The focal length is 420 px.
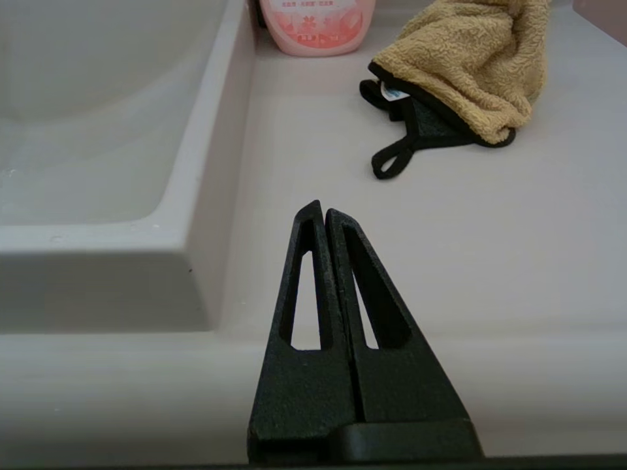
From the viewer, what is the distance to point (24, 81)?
0.396 metres

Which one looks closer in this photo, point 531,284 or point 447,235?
point 531,284

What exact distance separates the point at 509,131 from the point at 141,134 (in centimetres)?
29.8

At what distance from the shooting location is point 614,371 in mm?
191

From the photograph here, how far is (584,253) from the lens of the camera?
24.4 centimetres

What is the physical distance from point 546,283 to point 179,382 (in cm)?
19.4

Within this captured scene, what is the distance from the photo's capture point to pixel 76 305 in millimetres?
187

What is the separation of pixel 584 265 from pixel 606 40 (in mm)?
338

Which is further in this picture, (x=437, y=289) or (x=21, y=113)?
(x=21, y=113)

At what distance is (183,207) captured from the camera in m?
0.190

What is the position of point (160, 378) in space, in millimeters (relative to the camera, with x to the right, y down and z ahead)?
(-68, 63, 183)

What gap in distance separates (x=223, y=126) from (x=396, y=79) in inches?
5.69

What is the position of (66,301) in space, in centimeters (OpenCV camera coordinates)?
(-11.1, 3.0, 18.4)

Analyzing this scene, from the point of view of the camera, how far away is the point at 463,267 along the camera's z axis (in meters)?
0.237

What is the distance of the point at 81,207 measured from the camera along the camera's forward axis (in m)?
0.306

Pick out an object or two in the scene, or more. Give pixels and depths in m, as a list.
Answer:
- towel (464, 59): 0.297 m

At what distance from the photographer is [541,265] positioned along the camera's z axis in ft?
0.784

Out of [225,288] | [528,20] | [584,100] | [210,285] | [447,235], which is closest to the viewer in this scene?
[210,285]
